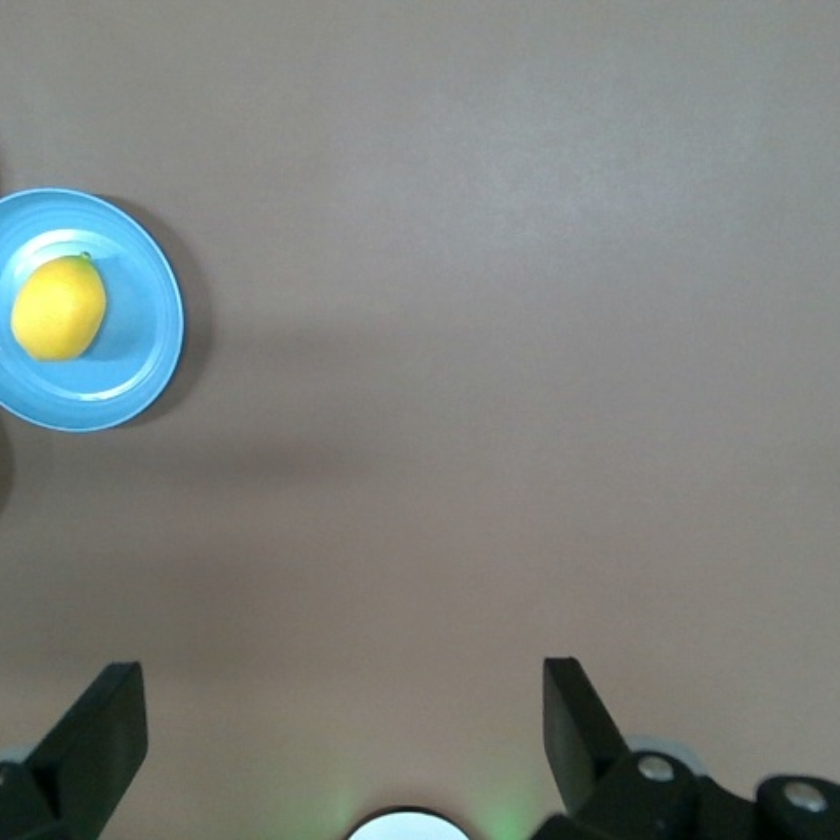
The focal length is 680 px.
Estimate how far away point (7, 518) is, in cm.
62.9
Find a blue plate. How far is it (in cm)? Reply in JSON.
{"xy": [93, 392], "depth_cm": 58.4}
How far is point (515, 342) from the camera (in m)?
0.573
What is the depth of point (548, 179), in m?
0.540
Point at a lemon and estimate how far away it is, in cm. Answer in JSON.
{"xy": [62, 298], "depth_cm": 51.4}
